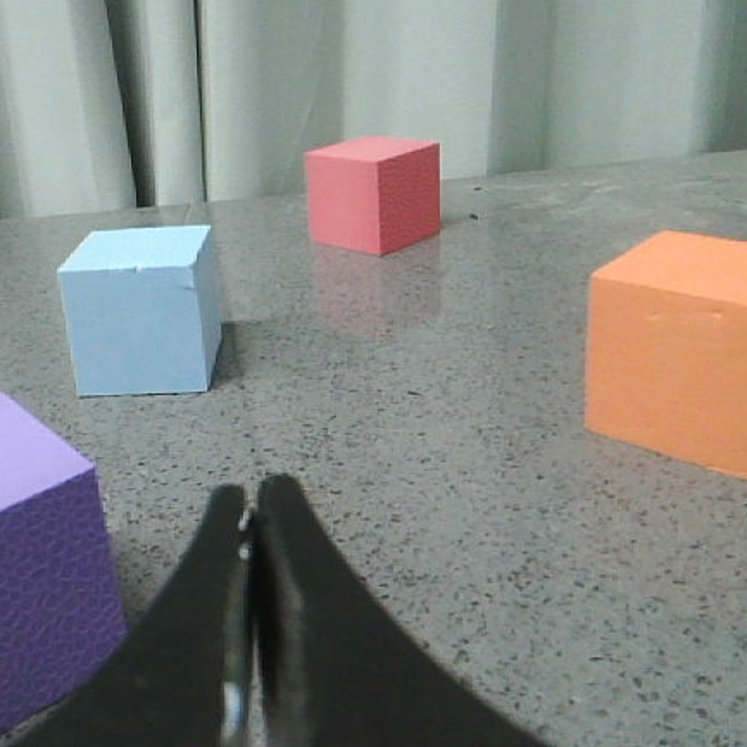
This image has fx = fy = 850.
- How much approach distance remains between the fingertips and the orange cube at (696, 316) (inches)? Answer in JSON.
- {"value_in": 6.4}
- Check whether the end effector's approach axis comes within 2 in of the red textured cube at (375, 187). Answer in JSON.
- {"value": false}
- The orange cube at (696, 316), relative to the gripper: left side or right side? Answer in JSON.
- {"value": "right"}
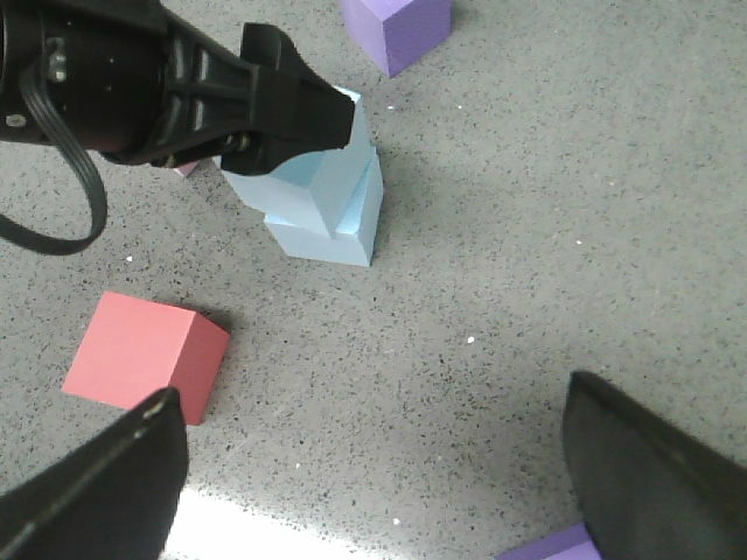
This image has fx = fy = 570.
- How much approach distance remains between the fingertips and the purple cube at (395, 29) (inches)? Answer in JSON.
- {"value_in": 13.3}
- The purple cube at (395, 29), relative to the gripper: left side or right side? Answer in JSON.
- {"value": "right"}
